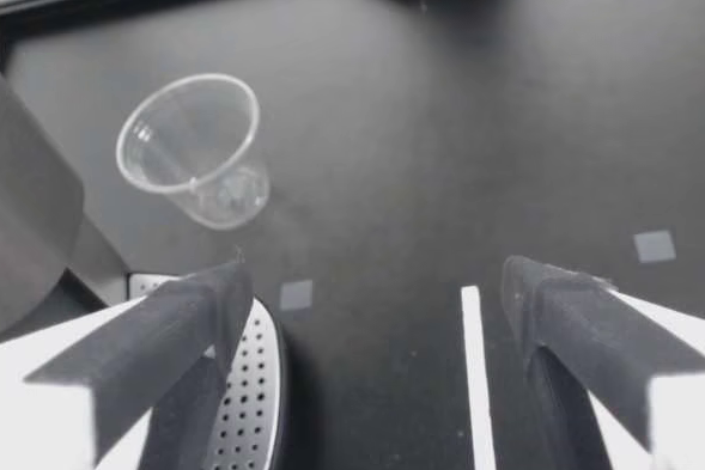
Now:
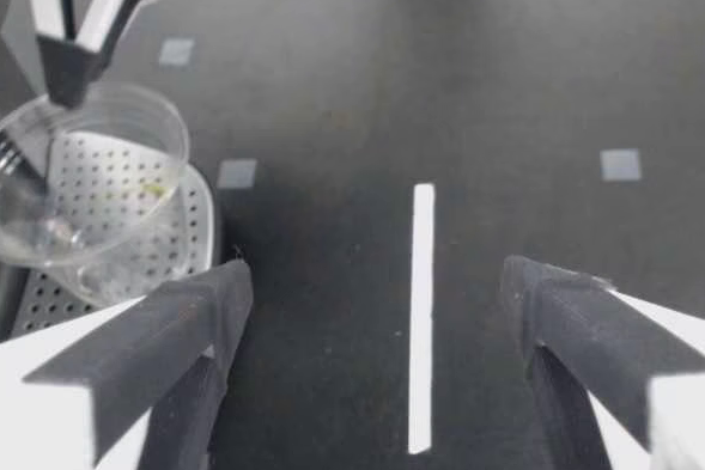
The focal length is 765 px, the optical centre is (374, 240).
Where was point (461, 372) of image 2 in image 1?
[523, 467]
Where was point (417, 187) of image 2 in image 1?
[463, 290]
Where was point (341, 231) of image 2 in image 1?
[396, 340]
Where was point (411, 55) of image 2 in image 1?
[443, 164]
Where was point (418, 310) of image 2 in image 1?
[476, 409]
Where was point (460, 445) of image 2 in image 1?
out of view
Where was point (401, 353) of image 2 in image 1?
[464, 453]
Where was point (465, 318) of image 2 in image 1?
[521, 413]
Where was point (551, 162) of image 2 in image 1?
[586, 251]
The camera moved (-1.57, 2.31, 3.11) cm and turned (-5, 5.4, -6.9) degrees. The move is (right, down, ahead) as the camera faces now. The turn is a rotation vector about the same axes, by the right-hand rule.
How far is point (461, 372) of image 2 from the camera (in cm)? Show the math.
Match in image 1: (523, 467)
Lens distortion: small
With the camera's turn undone = (523, 467) rotated by (5, -5.4, 6.9) degrees = (424, 405)
Parallax in x = 424 - 461 = -37 px
Pixels from centre = 424 - 374 = 50 px
Depth = (focal length * move right - pixels from centre * move ahead) / parallax = (765 * (-1.57) - 50 * 3.11) / (-37) = (-1201.05 - 155.5) / (-37) = -1356.55 / (-37) = 36.7 cm
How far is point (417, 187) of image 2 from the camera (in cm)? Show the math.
Match in image 1: (463, 290)
Lens distortion: small
With the camera's turn undone = (463, 290) rotated by (5, -5.4, 6.9) degrees = (388, 229)
Parallax in y = 229 - 187 = 42 px
Pixels from centre = 229 - 240 = -11 px
Depth = (focal length * move down - pixels from centre * move ahead) / parallax = (765 * 2.31 - (-11) * 3.11) / 42 = (1767.15 - (-34.21)) / 42 = 1801.36 / 42 = 42.9 cm
